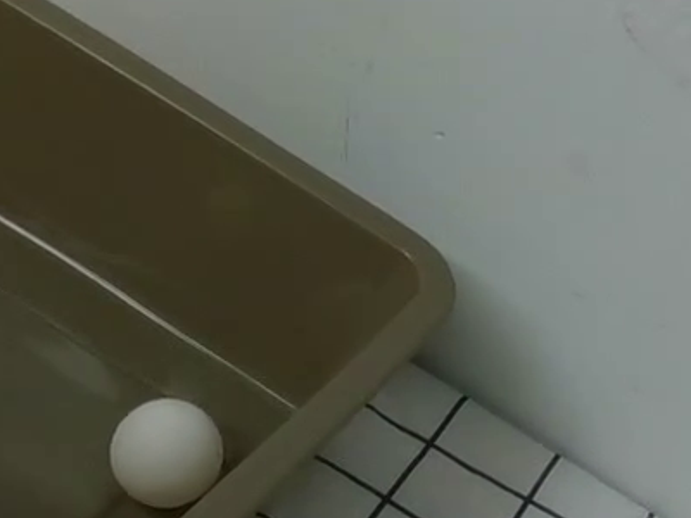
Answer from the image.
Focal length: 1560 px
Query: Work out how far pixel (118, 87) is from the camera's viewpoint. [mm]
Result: 646 millimeters
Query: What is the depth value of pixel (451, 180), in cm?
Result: 63.9 centimeters
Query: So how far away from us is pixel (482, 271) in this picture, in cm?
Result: 65.4 centimeters
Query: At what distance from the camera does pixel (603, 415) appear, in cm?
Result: 65.5 centimeters
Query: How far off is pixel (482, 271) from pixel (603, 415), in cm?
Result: 8.0 centimeters
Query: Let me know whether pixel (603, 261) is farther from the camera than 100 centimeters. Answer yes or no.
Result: No
